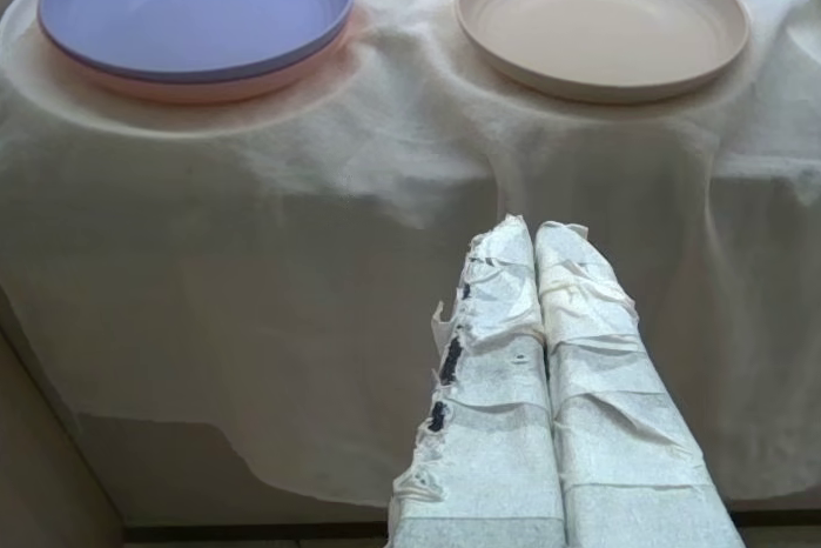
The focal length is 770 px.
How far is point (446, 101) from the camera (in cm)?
48.4
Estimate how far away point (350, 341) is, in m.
0.491
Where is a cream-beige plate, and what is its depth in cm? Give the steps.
Position in the image: (600, 19)
Edges: (461, 22), (748, 22)
Apparent size = 748 − 461 = 287 px
Actual size ≈ 19.2 cm
Distance = focal length × actual size ÷ apparent size = 770 × 19.2 ÷ 287 = 51.5 cm
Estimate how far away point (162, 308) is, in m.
0.490
